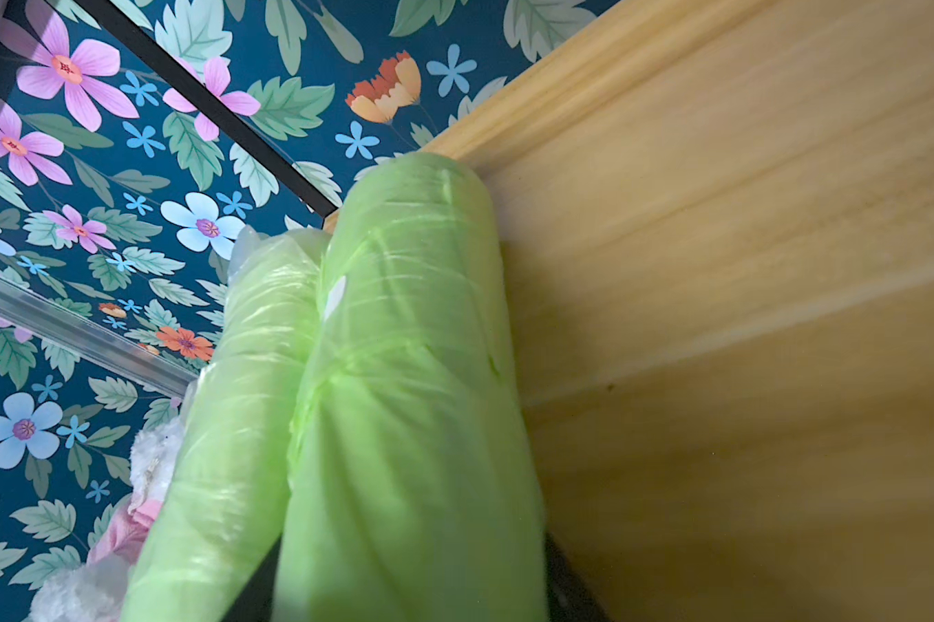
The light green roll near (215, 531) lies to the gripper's left.
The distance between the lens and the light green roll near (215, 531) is 0.109 m.
